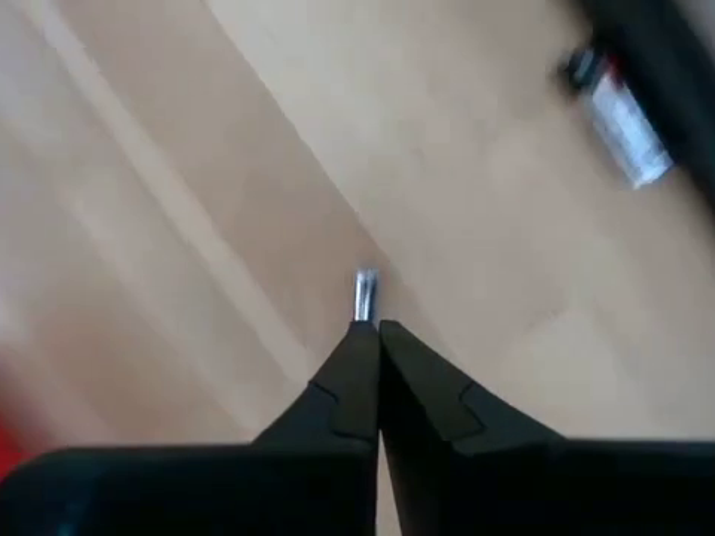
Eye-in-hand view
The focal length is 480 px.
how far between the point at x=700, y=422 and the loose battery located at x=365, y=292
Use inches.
5.2in.
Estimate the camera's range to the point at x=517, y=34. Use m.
0.165m.
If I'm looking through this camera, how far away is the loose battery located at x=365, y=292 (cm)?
18.3cm.
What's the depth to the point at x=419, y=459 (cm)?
7.3cm.
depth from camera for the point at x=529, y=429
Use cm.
6.4cm.
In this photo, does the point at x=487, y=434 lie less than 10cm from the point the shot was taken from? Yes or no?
Yes.
